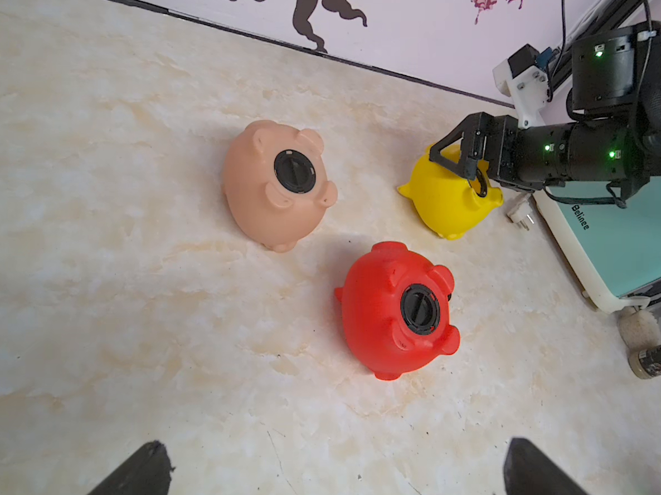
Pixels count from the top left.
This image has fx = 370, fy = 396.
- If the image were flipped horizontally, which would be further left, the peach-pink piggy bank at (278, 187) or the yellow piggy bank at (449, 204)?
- the yellow piggy bank
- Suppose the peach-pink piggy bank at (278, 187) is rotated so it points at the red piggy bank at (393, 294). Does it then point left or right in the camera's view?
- right
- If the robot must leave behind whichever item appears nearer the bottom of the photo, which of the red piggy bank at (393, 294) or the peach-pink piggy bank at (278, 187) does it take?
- the peach-pink piggy bank
